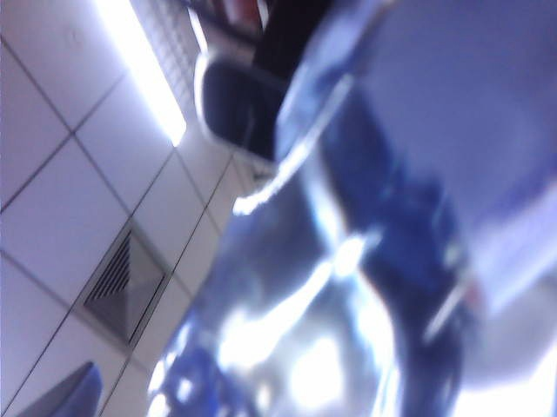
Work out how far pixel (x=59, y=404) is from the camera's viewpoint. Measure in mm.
77 mm
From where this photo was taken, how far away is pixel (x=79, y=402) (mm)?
82 mm
